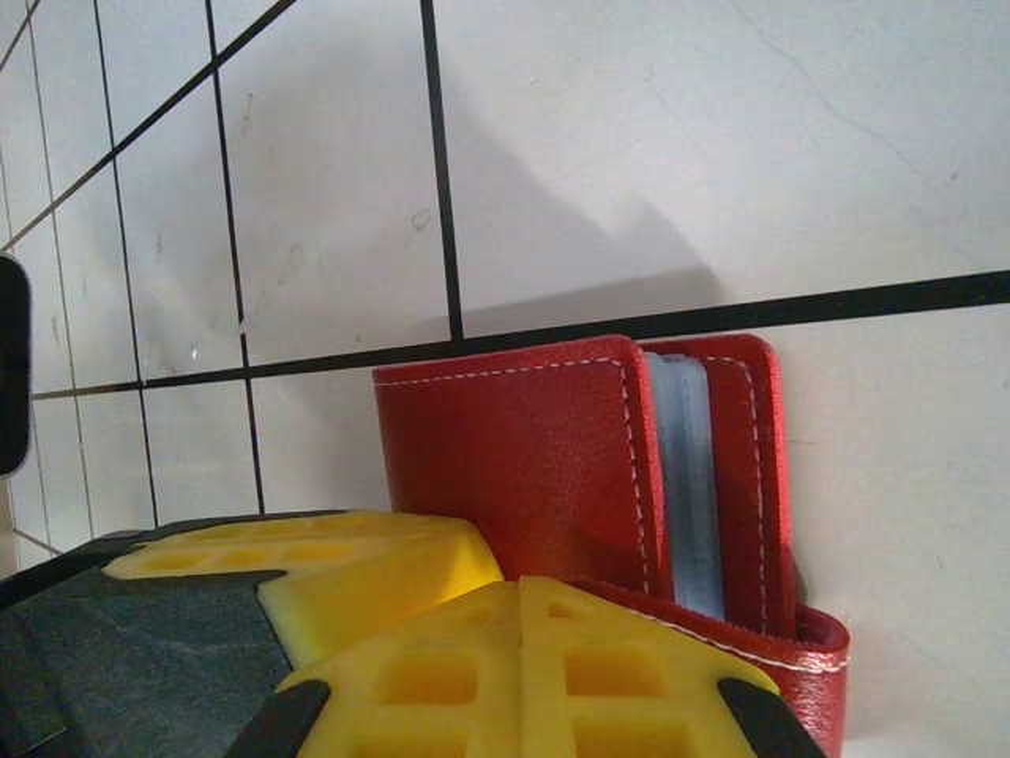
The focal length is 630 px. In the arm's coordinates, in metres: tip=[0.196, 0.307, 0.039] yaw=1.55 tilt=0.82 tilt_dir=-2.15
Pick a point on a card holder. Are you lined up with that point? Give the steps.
Card holder: pixel (521, 458)
Going straight down, the gripper lands at: (624, 563)
Error right in the image ≈ -0.005 m
Error up in the image ≈ 0.022 m
Image right, in the arm's axes = (cos(yaw), sin(yaw)) = (cos(1.55), sin(1.55)) = (0.021, 1.000)
Image up, in the arm's axes = (-sin(yaw), cos(yaw)) = (-1.000, 0.021)
Move = error right * image right + error up * image up = -0.005 * (0.021, 1.000) + 0.022 * (-1.000, 0.021) = (-0.022, -0.005) m
Target = tip + move = (0.196, 0.307) + (-0.022, -0.005) = (0.174, 0.302) m
Distance to move = sqrt((-0.022)^2 + (-0.005)^2) = 0.023 m
Lined up (within 0.02 m)? 0.023 >= 0.02, so no
